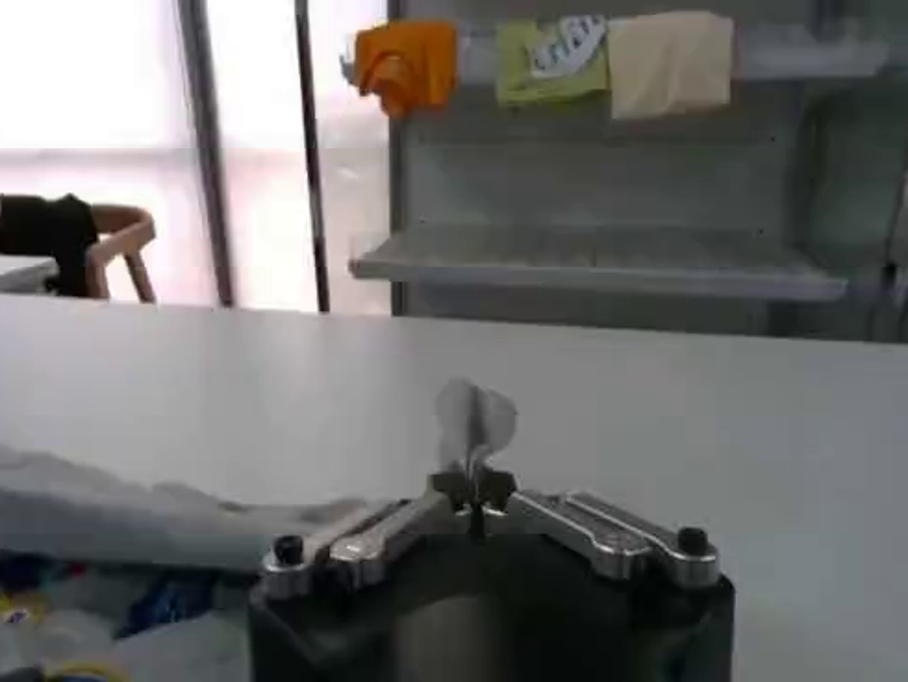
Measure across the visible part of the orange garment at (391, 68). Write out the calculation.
Real span ≈ 18.4 cm
Edge pixels: (354, 68), (454, 68)
Span in pixels = 454 - 354 = 100 px
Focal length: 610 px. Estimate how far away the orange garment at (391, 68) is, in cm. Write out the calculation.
Distance = focal length * real span / span in pixels = 610 * 18.4 / 100 = 112.2 cm
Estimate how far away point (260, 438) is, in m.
0.395
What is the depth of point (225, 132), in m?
1.849
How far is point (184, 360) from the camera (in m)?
0.528
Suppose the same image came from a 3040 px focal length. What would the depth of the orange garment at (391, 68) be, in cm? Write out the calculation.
Distance = focal length * real span / span in pixels = 3040 * 18.4 / 100 = 559.4 cm
